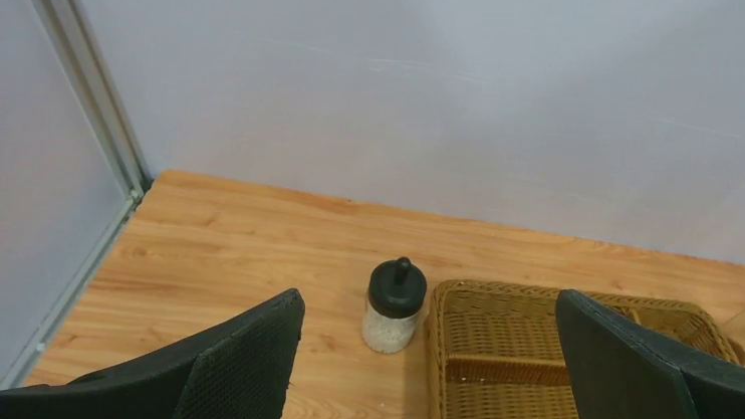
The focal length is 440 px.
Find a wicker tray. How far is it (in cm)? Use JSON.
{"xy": [489, 407], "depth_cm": 50.4}
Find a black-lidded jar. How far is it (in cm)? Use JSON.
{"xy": [398, 280], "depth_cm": 45.5}
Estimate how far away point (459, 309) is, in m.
0.567
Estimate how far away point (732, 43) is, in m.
0.474
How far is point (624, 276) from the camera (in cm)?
68.8
